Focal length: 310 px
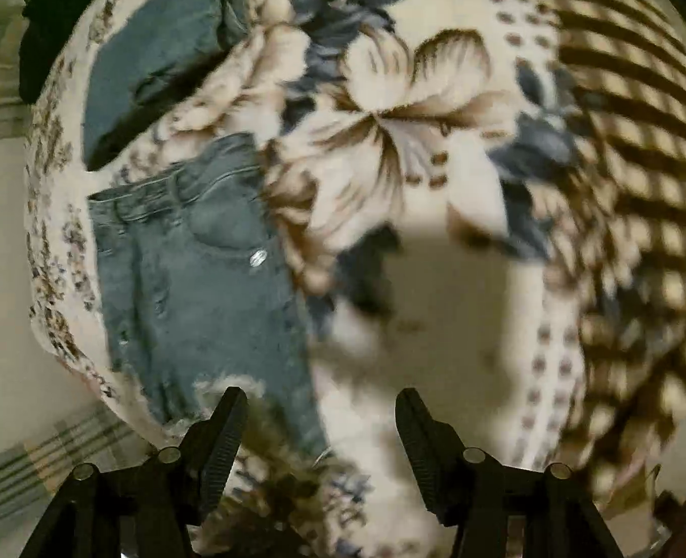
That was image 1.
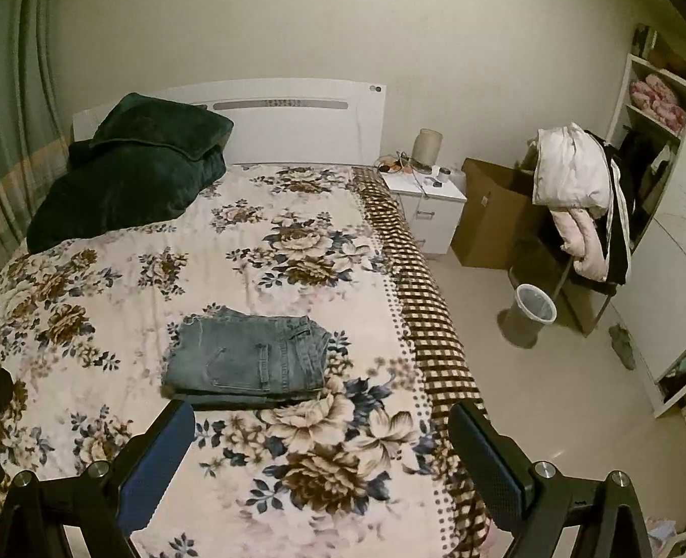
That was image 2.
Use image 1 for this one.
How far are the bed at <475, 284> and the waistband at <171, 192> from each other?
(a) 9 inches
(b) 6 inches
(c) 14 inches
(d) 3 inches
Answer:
a
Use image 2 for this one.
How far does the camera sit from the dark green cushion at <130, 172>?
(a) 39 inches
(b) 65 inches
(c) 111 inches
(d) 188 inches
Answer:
a
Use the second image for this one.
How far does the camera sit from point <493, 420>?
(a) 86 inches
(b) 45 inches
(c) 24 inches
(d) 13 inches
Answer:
b
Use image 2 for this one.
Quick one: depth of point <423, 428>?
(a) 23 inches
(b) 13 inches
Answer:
a
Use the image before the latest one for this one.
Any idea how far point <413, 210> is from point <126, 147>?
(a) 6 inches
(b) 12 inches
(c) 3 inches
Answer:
b
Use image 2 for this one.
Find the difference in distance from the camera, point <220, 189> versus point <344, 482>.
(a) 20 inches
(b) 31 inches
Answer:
b
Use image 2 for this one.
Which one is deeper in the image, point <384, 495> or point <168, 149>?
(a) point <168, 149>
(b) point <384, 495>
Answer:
a
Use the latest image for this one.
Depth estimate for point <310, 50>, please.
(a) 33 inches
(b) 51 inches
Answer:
b
